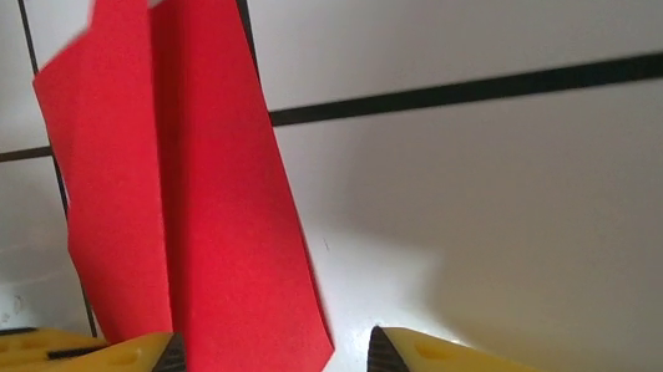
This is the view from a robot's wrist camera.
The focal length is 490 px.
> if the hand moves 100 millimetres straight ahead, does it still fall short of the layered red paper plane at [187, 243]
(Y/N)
N
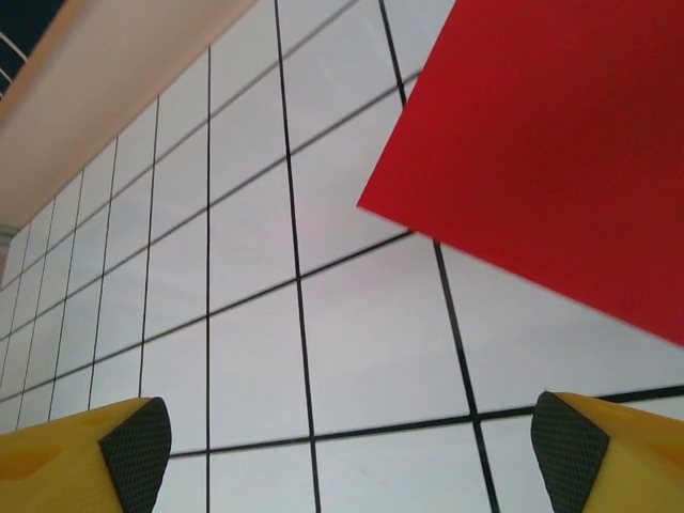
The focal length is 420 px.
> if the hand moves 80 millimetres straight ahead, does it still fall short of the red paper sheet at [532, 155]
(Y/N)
Y
